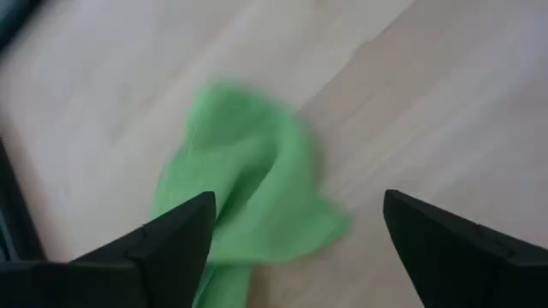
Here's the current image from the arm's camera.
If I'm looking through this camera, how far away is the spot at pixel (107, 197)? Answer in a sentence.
The camera is separated from the spot at pixel (107, 197) by 23.3 centimetres.
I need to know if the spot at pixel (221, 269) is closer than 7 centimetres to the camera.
no
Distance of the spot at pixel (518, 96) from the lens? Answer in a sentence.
From the lens, the spot at pixel (518, 96) is about 14.5 centimetres away.
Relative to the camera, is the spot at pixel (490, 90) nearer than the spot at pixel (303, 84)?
yes
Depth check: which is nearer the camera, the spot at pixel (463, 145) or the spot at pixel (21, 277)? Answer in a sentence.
Looking at the spot at pixel (463, 145) and the spot at pixel (21, 277), what sits nearer the lens is the spot at pixel (21, 277).
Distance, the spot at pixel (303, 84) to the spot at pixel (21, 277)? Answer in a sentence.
The direct distance between the spot at pixel (303, 84) and the spot at pixel (21, 277) works out to 17.4 centimetres.
